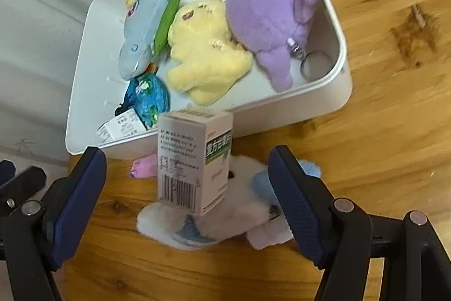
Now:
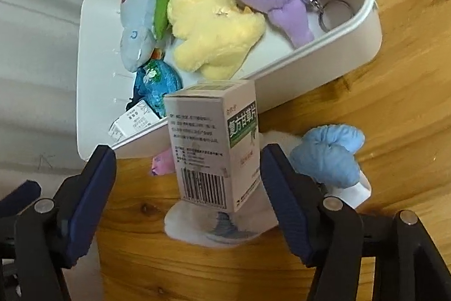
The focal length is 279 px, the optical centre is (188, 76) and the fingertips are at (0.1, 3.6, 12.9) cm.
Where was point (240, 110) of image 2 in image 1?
[218, 136]
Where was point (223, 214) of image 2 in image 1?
[190, 218]
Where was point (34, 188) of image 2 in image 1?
[9, 168]
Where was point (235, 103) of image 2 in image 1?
[215, 130]
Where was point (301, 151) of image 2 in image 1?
[262, 177]
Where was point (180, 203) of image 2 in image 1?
[154, 204]
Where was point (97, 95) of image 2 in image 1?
[90, 96]
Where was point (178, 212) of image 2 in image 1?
[151, 211]
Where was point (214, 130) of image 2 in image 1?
[195, 148]
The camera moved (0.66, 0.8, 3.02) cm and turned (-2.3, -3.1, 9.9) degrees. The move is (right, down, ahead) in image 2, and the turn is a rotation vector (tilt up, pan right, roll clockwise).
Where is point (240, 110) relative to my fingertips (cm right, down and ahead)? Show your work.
Match in image 1: (218, 136)
Lens distortion: small
Corrected for the turn = (218, 136) rotated by (2.3, 3.1, -9.9) degrees = (242, 118)
Shift in y = 118 - 110 = 8 px, too small to triangulate
Depth by eye ~ 12.5 cm
Right of the camera = (x - centre x) * depth / focal length = (240 - 188) * 12.5 / 279 = 2.3 cm
Down from the camera = (y - centre y) * depth / focal length = (110 - 76) * 12.5 / 279 = 1.5 cm
Offset = (right, down, depth) - fingertips = (2.3, 1.5, 12.5) - (0.1, 3.6, 12.9) = (2.2, -2.1, -0.4) cm
Between the fingers? no
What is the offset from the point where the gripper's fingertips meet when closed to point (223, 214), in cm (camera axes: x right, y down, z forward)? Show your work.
Match in image 1: (190, 218)
Lens distortion: too large to triangulate
Depth by eye ~ 15.9 cm
Right of the camera ~ 2.2 cm
Down from the camera ~ 8.7 cm
Offset = (right, down, depth) - fingertips = (2.2, 8.7, 15.9) - (0.1, 3.6, 12.9) = (2.1, 5.1, 3.0) cm
Between the fingers? no
